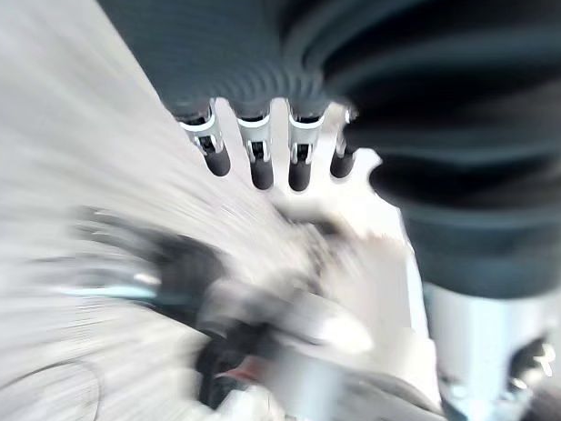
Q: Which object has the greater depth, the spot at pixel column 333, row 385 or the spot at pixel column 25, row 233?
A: spot at pixel column 25, row 233
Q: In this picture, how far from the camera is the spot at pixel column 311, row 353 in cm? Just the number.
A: 18.4
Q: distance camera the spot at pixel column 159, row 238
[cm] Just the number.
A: 25.9
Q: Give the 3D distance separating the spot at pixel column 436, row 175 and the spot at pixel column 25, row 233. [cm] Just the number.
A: 84.2
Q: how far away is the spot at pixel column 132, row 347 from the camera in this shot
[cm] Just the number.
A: 93.1
